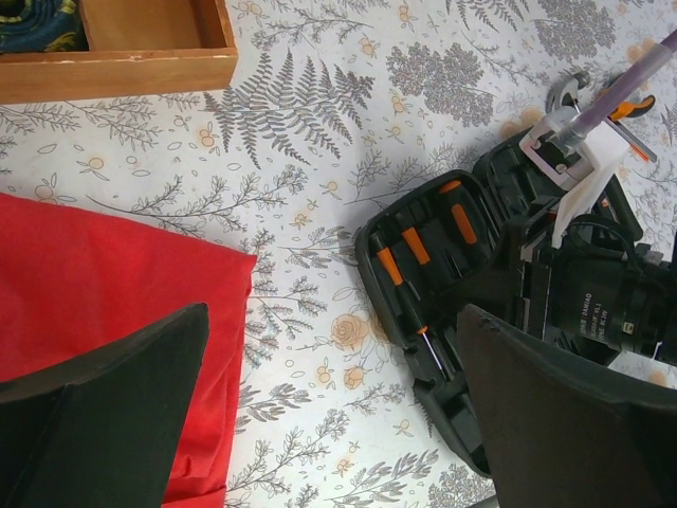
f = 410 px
estimated depth of pixel x=478, y=145:
42.2 cm
foreground pick, pixel x=233, y=163 vs pixel x=36, y=84:
Pixel x=36, y=84
pixel x=151, y=279 distance from lens:
26.5 cm
pixel x=324, y=446 depth:
32.4 cm
